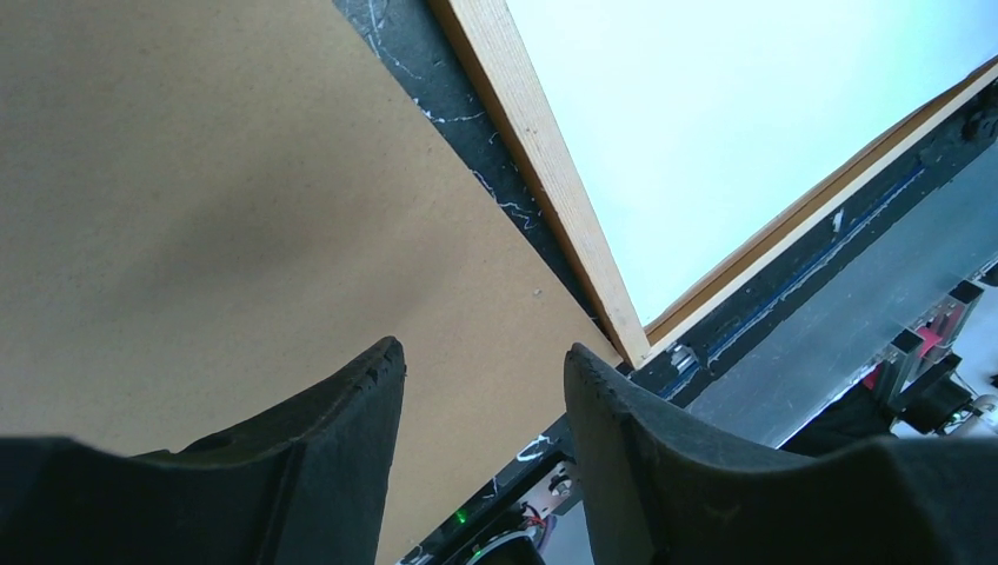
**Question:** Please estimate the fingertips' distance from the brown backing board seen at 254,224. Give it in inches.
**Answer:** 3.2 inches

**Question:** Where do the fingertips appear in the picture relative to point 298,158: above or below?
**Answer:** below

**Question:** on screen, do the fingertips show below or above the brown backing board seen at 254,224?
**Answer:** below

